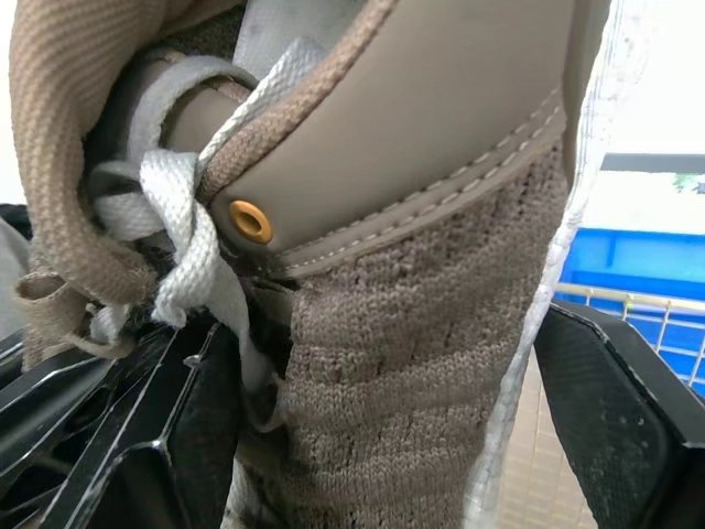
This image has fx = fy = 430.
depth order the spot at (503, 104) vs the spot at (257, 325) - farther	The spot at (257, 325)
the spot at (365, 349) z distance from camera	6 centimetres
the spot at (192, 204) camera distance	6 centimetres
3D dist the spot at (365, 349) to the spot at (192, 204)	3 centimetres
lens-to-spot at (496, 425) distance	8 centimetres
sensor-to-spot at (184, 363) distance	7 centimetres
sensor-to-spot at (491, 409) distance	8 centimetres
